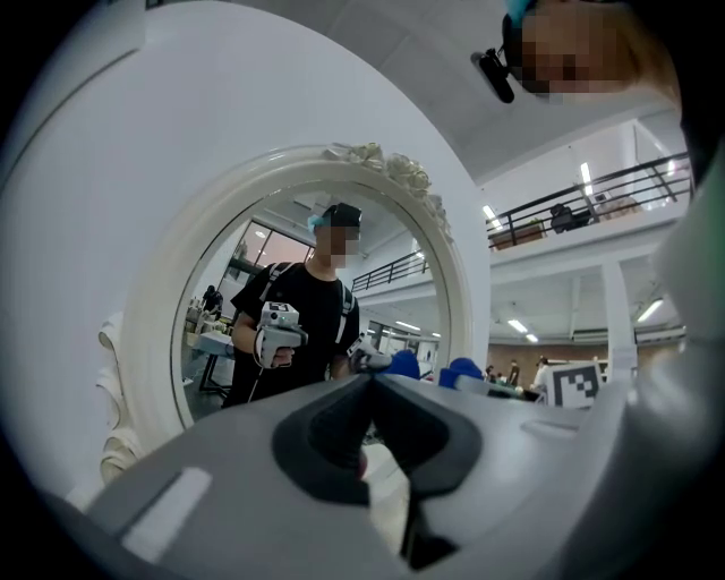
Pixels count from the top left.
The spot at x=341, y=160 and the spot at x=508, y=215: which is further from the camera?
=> The spot at x=508, y=215.
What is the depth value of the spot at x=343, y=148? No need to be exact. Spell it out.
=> Twenty-three centimetres.
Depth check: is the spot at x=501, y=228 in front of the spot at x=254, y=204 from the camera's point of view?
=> No.
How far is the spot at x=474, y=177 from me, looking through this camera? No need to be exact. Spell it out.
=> Two hundred ninety-nine centimetres.
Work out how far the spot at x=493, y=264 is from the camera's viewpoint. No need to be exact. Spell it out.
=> Two hundred seventeen centimetres.
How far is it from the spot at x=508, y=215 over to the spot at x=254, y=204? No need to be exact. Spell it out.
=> Three hundred forty-eight centimetres.
